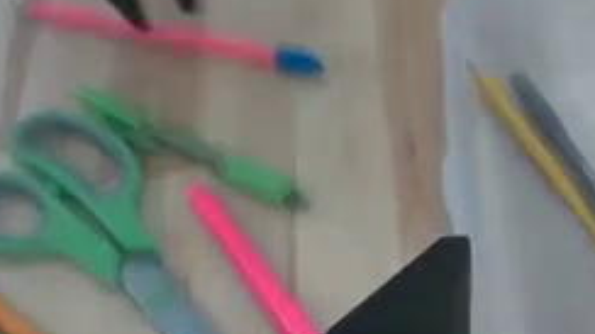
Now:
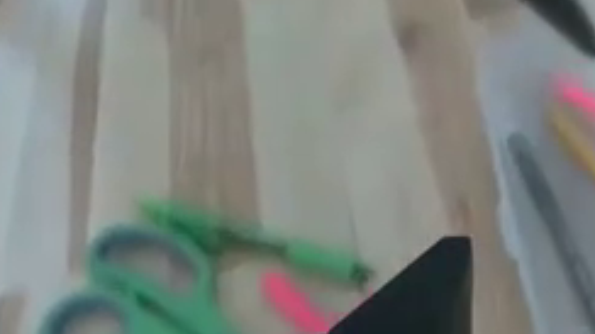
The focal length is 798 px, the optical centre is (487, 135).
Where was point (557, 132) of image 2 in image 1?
[518, 86]
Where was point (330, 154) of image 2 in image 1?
[282, 72]
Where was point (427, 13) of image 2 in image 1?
out of view
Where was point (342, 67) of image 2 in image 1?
out of view
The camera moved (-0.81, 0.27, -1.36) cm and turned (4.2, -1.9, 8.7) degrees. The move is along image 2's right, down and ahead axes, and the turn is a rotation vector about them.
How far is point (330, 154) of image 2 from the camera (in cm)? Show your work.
Match in image 1: (282, 72)
Lens distortion: small
Corrected for the turn = (282, 72) rotated by (-4.2, 1.9, -8.7) degrees = (308, 160)
Shift in x = 308 − 330 = -22 px
Pixels from centre = 308 − 487 = -179 px
Depth = (focal length × move right − pixels from centre × move ahead) ÷ shift = (798 × (-0.81) − (-179) × (-1.36)) ÷ (-22) = (-646.38 − 243.44) ÷ (-22) = -889.82 ÷ (-22) = 40.4 cm
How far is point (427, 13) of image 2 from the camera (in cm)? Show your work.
Match in image 1: out of view, so can't triangulate
Depth by eye ≈ 46.2 cm
